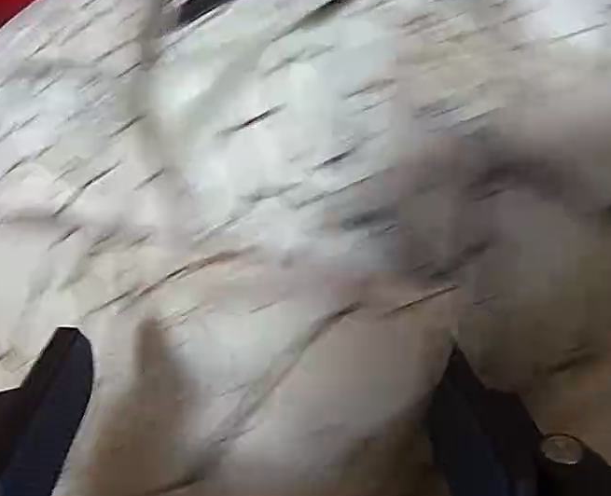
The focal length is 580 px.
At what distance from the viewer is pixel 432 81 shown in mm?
152

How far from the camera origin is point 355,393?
0.115 meters

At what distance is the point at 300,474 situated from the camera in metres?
0.115

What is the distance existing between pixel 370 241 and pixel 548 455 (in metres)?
0.071

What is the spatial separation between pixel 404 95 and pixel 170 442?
11.1 centimetres

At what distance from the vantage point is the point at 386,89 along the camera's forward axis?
16.1 centimetres

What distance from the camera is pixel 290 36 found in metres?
0.188

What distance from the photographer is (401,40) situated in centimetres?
16.5

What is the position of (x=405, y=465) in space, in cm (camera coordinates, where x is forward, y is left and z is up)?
(10.8, -2.0, -4.4)

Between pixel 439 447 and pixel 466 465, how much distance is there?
0.013m

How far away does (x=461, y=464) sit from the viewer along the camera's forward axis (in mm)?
92

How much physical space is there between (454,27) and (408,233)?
67 millimetres

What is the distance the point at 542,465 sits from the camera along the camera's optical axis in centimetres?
7.5

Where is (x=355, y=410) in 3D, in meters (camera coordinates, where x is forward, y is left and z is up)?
(0.114, -0.011, -0.033)

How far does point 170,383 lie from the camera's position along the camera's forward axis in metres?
0.135

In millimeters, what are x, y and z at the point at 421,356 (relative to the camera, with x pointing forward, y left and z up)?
(113, -23, -22)
